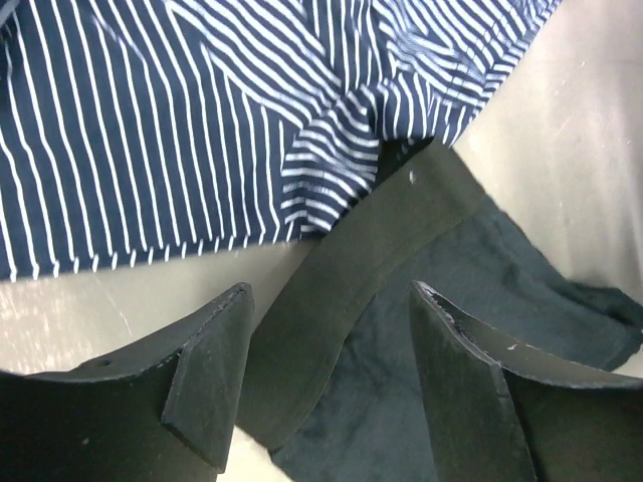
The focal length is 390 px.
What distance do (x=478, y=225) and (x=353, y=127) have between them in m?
0.085

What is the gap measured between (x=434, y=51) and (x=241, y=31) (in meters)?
0.098

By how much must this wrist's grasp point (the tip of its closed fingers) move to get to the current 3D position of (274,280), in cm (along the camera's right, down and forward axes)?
(-2.5, -0.1, 3.1)

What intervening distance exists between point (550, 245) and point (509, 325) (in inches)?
2.69

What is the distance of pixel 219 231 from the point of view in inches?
6.52

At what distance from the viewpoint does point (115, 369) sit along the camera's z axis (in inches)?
2.74

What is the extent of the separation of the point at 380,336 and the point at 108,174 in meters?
0.138

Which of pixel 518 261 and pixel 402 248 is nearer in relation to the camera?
pixel 402 248

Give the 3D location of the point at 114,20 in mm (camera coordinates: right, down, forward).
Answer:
(-81, -84, 147)

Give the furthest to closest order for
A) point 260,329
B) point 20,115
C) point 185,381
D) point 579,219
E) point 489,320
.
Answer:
point 579,219 → point 489,320 → point 260,329 → point 20,115 → point 185,381

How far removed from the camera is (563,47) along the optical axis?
24.6 centimetres

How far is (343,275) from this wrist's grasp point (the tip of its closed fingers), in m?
0.029

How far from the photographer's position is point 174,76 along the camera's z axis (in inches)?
6.11

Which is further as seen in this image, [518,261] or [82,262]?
[518,261]

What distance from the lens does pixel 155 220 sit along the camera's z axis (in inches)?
6.12

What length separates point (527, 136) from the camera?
0.777 ft

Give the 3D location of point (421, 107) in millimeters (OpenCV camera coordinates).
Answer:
(42, -60, 175)

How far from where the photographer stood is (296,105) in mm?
175

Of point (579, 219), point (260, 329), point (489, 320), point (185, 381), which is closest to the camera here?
point (185, 381)

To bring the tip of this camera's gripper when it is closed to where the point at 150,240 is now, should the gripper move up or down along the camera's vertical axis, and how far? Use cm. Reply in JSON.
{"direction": "up", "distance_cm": 2.0}

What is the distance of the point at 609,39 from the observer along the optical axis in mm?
262

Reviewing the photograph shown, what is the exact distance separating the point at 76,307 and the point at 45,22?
104 millimetres

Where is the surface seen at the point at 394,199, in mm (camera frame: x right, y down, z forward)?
(31, -19, 179)

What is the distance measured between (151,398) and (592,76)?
31.2 centimetres

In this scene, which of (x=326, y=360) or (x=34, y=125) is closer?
(x=34, y=125)

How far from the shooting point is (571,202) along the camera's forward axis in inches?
9.93

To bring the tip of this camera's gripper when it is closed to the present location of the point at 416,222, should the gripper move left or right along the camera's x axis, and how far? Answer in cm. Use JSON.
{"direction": "right", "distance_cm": 4.1}
